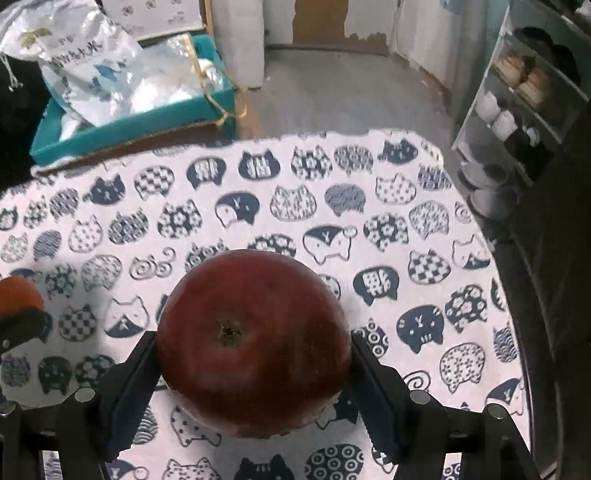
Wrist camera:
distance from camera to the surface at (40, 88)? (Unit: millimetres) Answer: Approx. 357 mm.
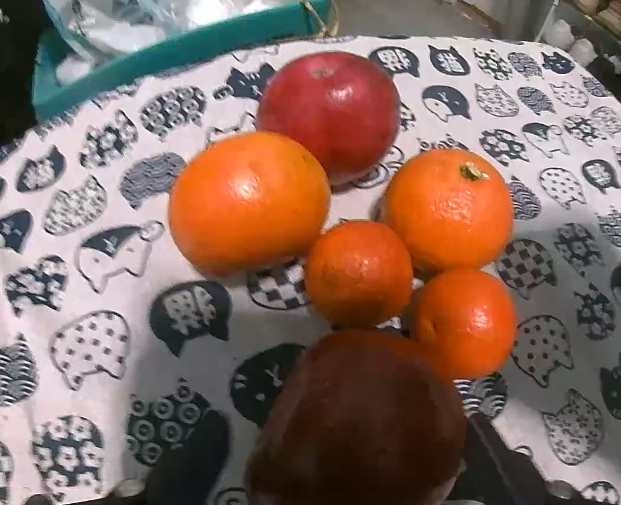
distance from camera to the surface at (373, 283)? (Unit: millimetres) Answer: Approx. 132 mm.
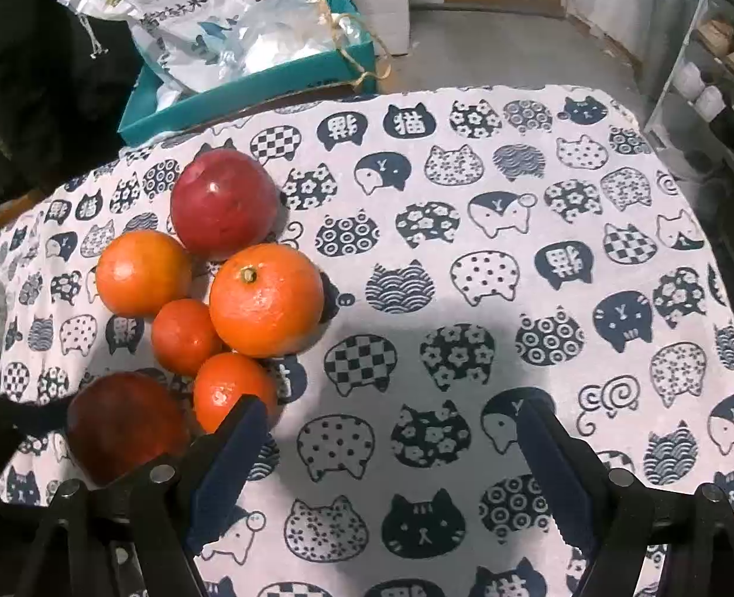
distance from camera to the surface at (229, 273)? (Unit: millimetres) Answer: Approx. 174 mm.
